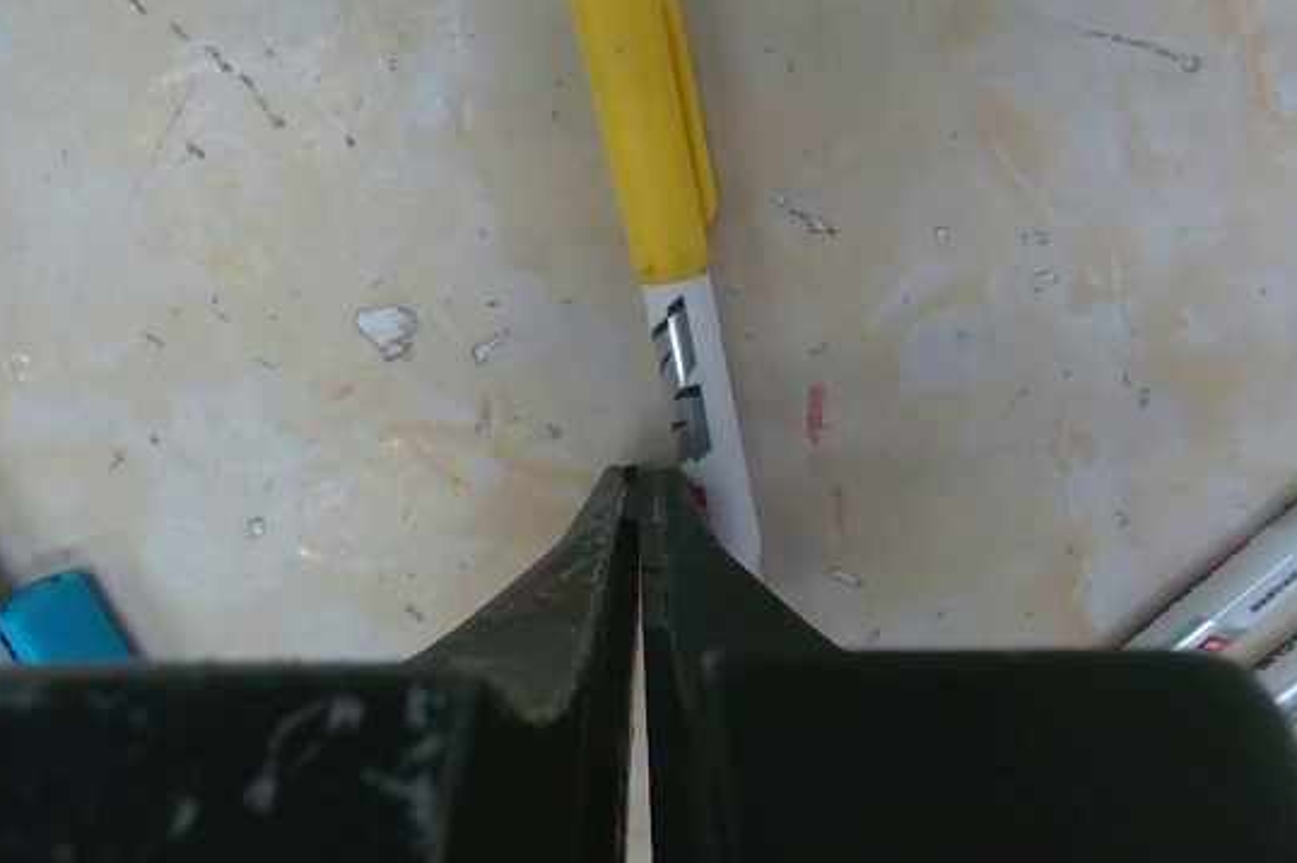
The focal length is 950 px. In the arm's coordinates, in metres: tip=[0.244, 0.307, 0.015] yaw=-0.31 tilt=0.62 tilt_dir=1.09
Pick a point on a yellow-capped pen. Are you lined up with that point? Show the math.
Yellow-capped pen: at (628, 15)
Going straight down, the gripper lands at: (642, 472)
Gap right in the image ≈ -0.003 m
Gap up in the image ≈ 0.068 m
Image right, in the arm's axes = (cos(yaw), sin(yaw)) = (cos(-0.31), sin(-0.31)) = (0.952, -0.305)
Image up, in the arm's axes = (-sin(yaw), cos(yaw)) = (0.305, 0.952)
Move = gap right × image right + gap up × image up = -0.003 × (0.952, -0.305) + 0.068 × (0.305, 0.952) = (0.018, 0.066) m
Target = tip + move = (0.244, 0.307) + (0.018, 0.066) = (0.262, 0.373) m
Length of the move = √(0.018² + 0.066²) = 0.068 m
Lined up (within 0.02 m)? 0.068 ≥ 0.02, so no
